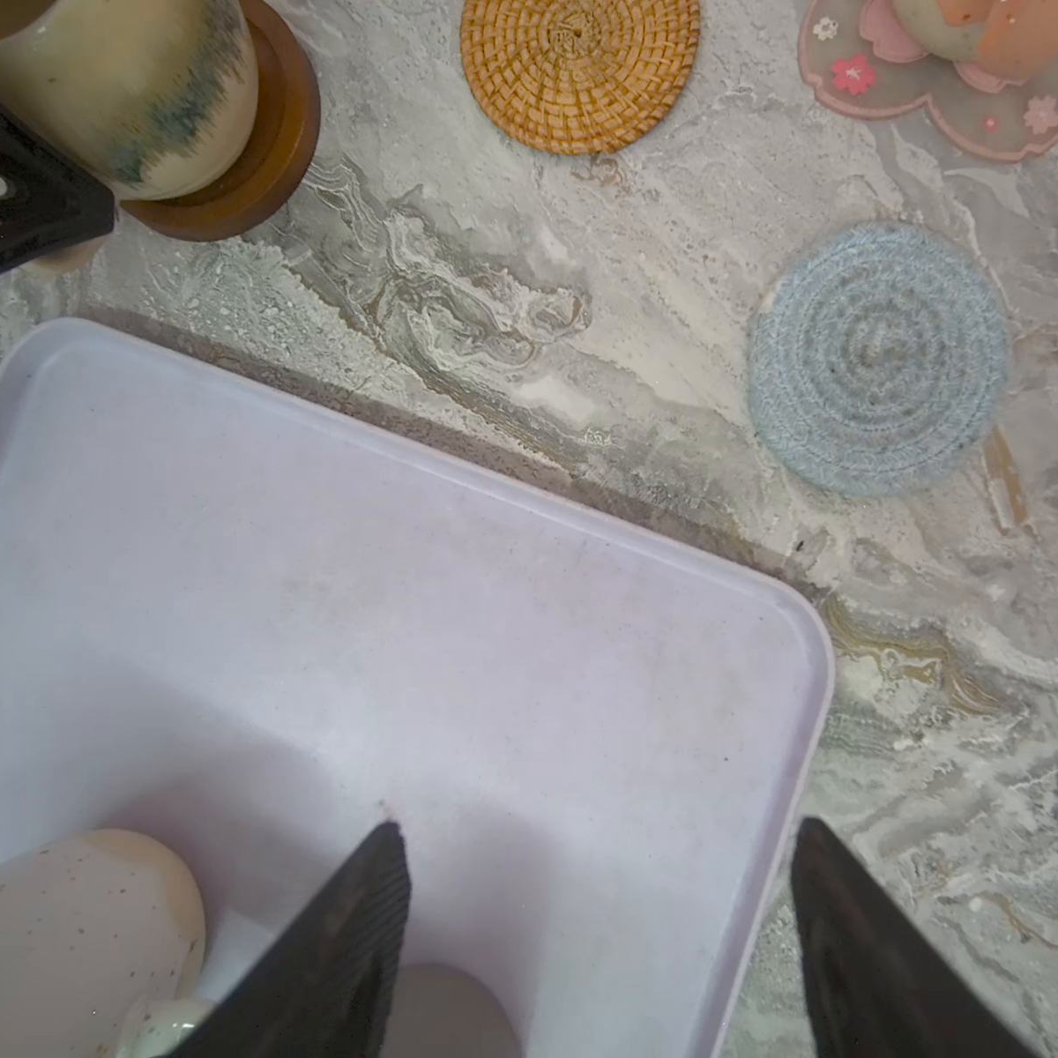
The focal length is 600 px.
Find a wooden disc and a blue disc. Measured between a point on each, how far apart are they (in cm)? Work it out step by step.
Wooden disc: pixel (211, 214), depth ~ 26.7 cm
Blue disc: pixel (881, 343), depth ~ 24.7 cm
Difference in the image plane ~ 29.7 cm
Depth difference = 26.7 - 24.7 = 2.0 cm
Distance = sqrt(difference in the image plane**2 + depth difference**2) = sqrt(29.7**2 + 2.0**2) = 29.8 cm
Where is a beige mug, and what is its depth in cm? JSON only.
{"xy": [128, 78], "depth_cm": 19.9}
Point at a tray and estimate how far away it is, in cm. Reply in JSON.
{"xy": [257, 633], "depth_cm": 26.1}
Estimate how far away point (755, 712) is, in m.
0.24
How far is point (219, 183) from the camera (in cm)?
26.6
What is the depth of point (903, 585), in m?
0.25
